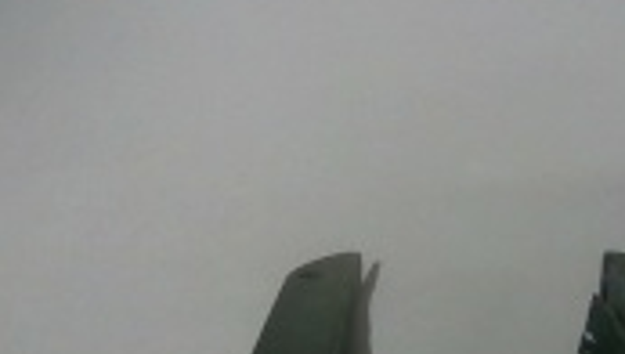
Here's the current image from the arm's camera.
Depth to the surface at (200, 41), please. Measure in inches. Return JSON.
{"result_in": 10.4}
I'd like the distance from the camera to the surface at (164, 146). Measure in inches. Return JSON.
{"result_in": 9.3}
How far do you reckon the surface at (406, 229) is from the surface at (200, 41) (inches)? Return JSON.
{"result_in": 4.6}
